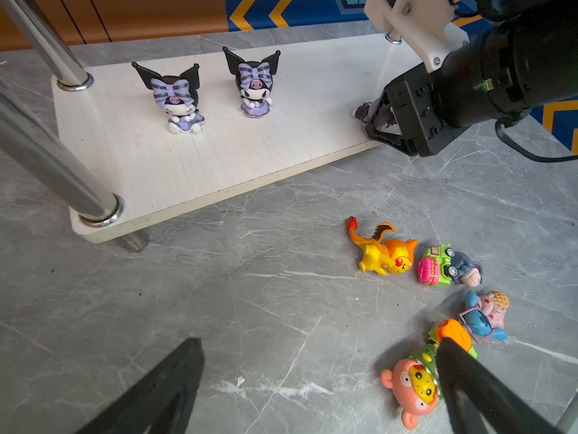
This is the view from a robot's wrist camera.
Operator: Could you tell me the side and height adjustment to line the gripper up with the horned figurines at (x=177, y=98)? Give it in metres. Answer in JSON. Positive means right and down.
Robot: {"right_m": -0.132, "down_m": -0.075}
Operator: Advance the TCP 0.13 m along its approach direction: would it remain short of the horned figurines at (x=177, y=98)? Answer in JSON.
Robot: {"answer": true}
